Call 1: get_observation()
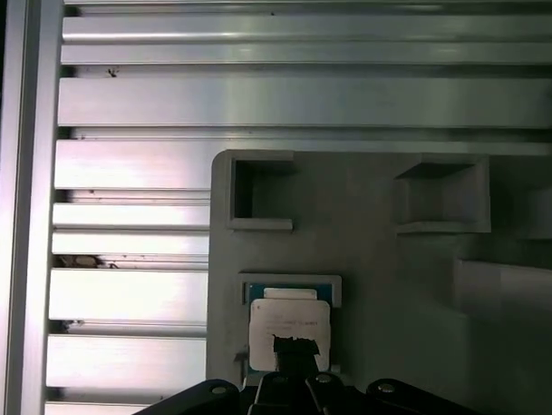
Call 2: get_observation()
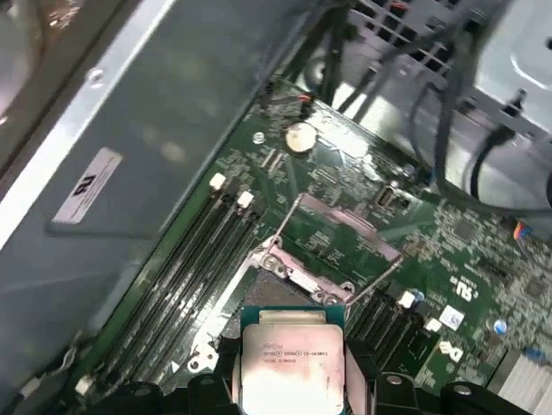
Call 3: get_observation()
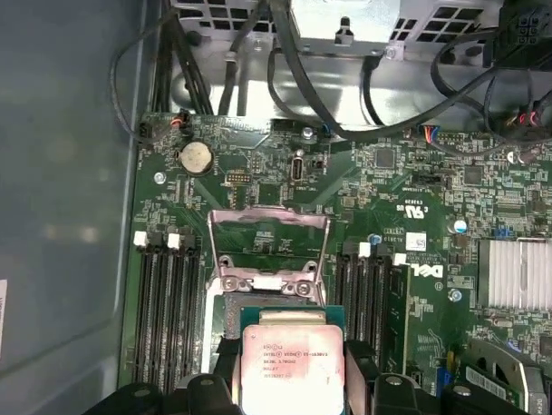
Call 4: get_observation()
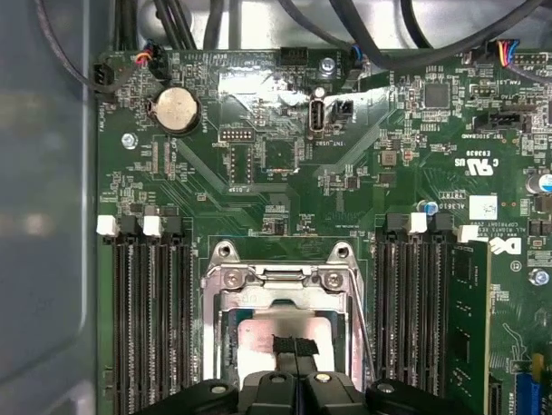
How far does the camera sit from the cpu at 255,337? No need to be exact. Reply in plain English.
The cpu at 255,337 has a depth from the camera of 0.16 m.
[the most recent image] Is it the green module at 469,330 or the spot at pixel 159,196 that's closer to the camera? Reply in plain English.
Of the two, the green module at 469,330 and the spot at pixel 159,196, the one nearest the camera is the green module at 469,330.
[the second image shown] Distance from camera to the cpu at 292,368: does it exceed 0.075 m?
yes
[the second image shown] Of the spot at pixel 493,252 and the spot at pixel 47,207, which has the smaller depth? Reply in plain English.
The nearer to the camera, of the spot at pixel 493,252 and the spot at pixel 47,207, is the spot at pixel 47,207.
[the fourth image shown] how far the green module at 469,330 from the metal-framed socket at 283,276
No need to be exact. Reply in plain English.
The actual distance between the green module at 469,330 and the metal-framed socket at 283,276 is close to 0.08 m.
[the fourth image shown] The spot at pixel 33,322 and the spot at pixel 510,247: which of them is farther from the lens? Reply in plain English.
Of the spot at pixel 33,322 and the spot at pixel 510,247, the more distant from the viewpoint is the spot at pixel 510,247.
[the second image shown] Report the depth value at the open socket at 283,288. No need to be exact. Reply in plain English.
Judging by eye, the open socket at 283,288 is 0.23 m from the camera.
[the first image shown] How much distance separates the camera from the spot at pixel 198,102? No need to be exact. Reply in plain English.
From the lens, the spot at pixel 198,102 is about 0.22 m away.
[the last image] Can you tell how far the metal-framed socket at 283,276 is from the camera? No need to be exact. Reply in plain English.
The metal-framed socket at 283,276 is at a depth of 0.17 m.
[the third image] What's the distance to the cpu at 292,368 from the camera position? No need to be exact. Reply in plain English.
The cpu at 292,368 lies at roughly 0.15 m from the camera.
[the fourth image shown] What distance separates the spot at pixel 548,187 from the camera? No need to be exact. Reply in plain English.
The camera depth at the spot at pixel 548,187 is 0.16 m.
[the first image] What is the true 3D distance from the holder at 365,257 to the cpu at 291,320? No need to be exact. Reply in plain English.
Taking depth into account, the holder at 365,257 and the cpu at 291,320 are 0.06 m apart.
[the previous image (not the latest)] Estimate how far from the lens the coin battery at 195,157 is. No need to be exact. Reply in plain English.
Seen from the camera, the coin battery at 195,157 lies at a depth of 0.23 m.
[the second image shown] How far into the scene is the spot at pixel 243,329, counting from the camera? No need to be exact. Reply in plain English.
The spot at pixel 243,329 lies at roughly 0.15 m from the camera.
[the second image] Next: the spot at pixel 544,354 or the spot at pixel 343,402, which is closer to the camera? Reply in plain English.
When the spot at pixel 544,354 and the spot at pixel 343,402 are compared by distance to the camera, the closer is the spot at pixel 343,402.
